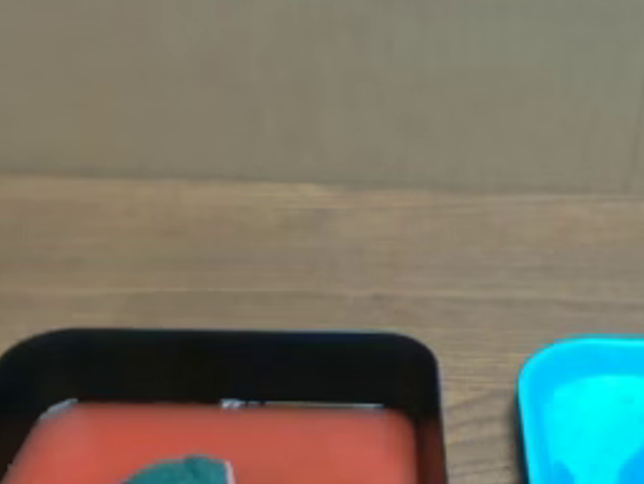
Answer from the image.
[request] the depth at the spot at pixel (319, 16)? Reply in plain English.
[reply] From where the picture was taken, the spot at pixel (319, 16) is about 59.1 cm away.
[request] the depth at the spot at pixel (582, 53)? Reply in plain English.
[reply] From where the picture was taken, the spot at pixel (582, 53) is about 57.6 cm away.
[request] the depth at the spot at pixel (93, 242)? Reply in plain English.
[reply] From where the picture was taken, the spot at pixel (93, 242) is about 54.7 cm away.
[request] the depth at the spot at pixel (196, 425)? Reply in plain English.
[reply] From where the picture was taken, the spot at pixel (196, 425) is about 36.8 cm away.
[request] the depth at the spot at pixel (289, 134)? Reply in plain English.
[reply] From where the picture was taken, the spot at pixel (289, 134) is about 63.1 cm away.
